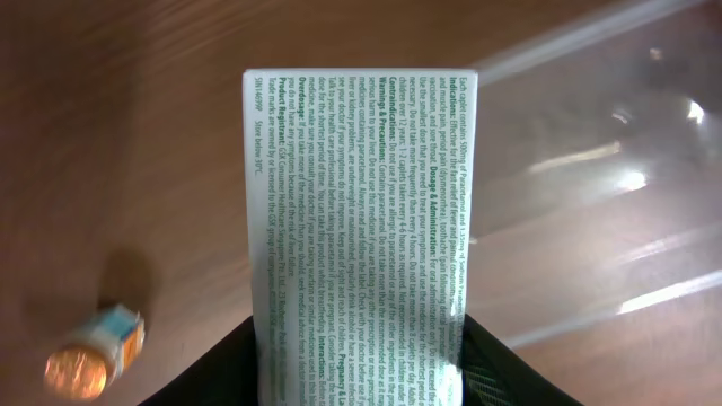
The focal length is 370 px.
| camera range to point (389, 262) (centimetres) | 8 |
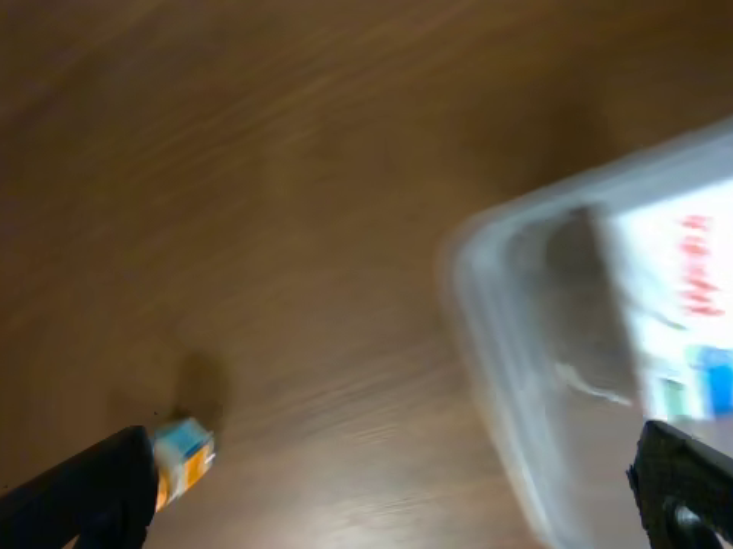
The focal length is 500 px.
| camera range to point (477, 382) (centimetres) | 27 |
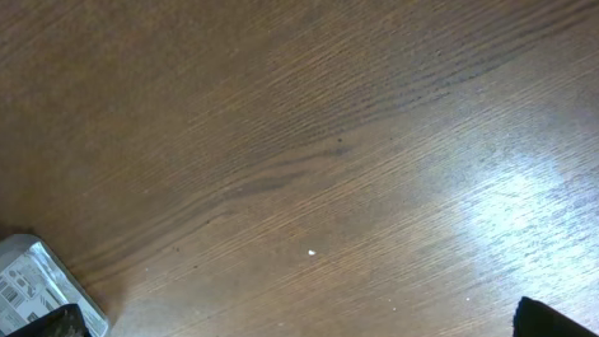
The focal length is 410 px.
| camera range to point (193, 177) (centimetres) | 30 |
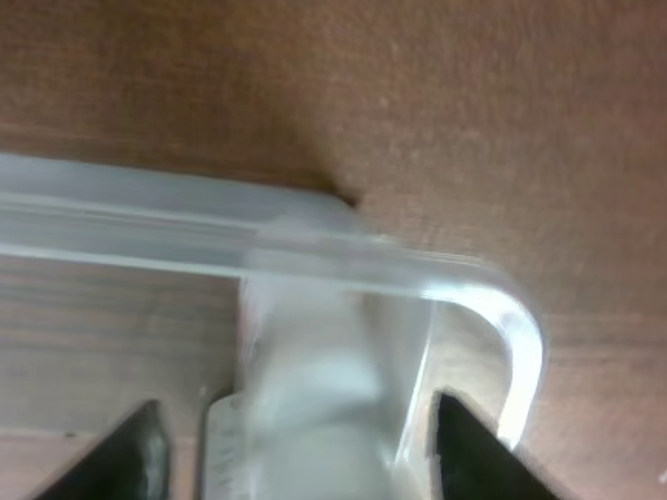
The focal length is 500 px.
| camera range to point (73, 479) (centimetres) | 6 |
